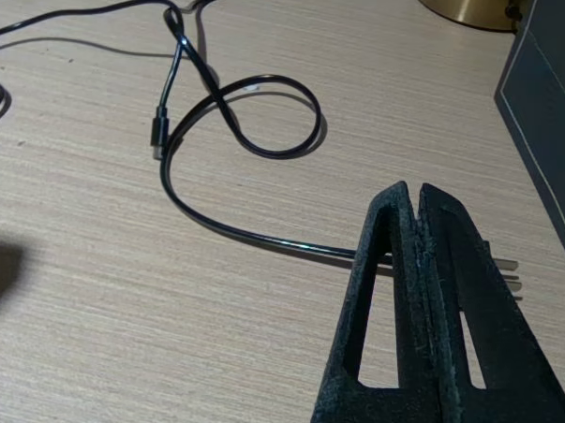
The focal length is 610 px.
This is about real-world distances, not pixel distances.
How far are the spot at (554,196) and the spot at (42,369) from each other?
0.256 metres

Guess how far the spot at (554,196) is from the lens.
0.311 metres

So how far away from us is the spot at (194,21) in this picture?
0.435 metres

